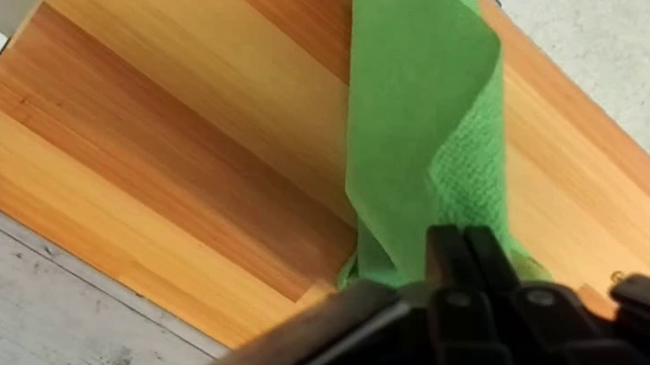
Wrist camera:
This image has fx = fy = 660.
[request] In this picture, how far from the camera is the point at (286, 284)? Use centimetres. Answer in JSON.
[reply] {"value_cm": 39.1}
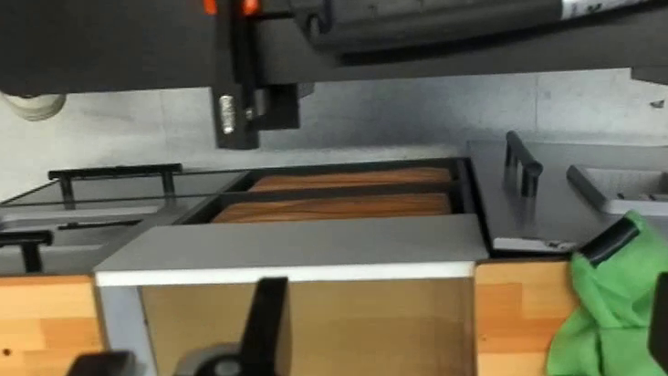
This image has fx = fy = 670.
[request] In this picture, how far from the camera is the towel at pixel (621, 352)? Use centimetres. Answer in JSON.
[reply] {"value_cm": 47.9}
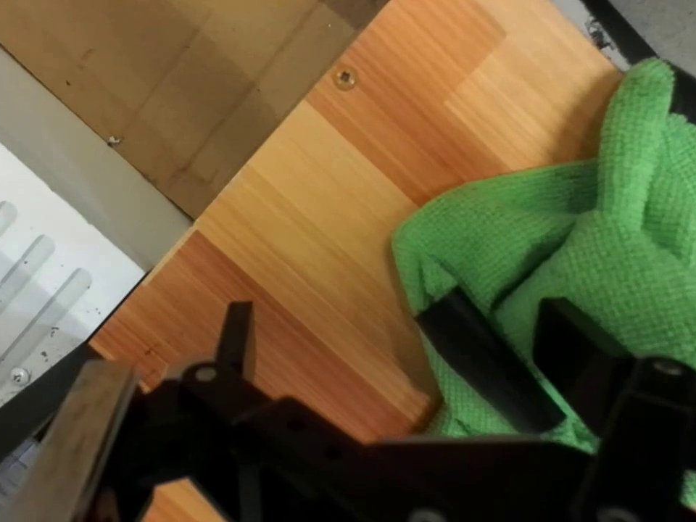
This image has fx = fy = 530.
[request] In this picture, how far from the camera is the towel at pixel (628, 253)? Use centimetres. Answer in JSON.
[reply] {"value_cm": 16.0}
